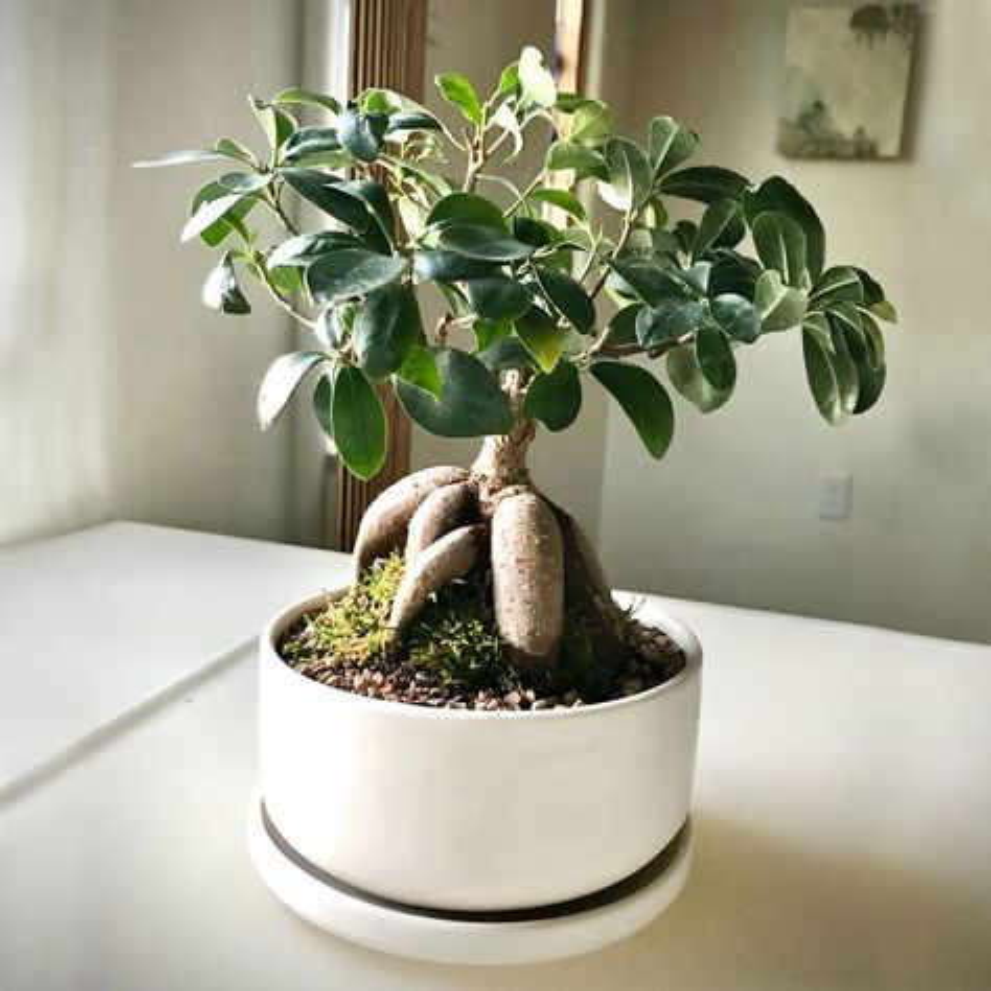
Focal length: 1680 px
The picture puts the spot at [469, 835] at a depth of 25.8 inches.
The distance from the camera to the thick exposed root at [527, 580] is 27.3 inches.
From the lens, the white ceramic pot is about 25.6 inches away.
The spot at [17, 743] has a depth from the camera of 34.1 inches.
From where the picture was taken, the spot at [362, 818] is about 26.2 inches away.
